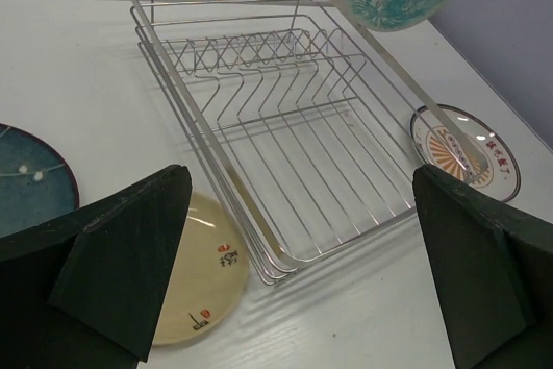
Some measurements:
[request] How far do the arm's fingertips sit from the dark teal plate at column 28, row 183? Use a full sentence.
[reply] The dark teal plate at column 28, row 183 lies roughly 35.4 cm from the fingertips.
[request] How much more must the gripper move forward for its fingers to be level with the beige plate at column 211, row 267? Use a full sentence.
[reply] The gripper's remaining advance to be level with the beige plate at column 211, row 267 is 6.3 cm.
[request] Looking at the gripper, is the beige plate at column 211, row 267 off to its left or its right? Use a full sentence.
[reply] Relative to the end effector, the beige plate at column 211, row 267 falls on the left.
